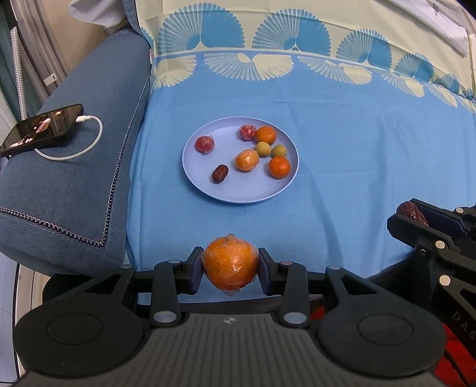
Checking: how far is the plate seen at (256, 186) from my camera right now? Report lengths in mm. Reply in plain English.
The plate seen at (256, 186) sits about 358 millimeters away.
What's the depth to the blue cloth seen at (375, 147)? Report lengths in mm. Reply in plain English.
404 millimeters.
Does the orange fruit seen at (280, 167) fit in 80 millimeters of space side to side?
yes
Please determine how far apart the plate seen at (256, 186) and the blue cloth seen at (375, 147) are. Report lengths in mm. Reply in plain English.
That's roughly 296 millimeters.
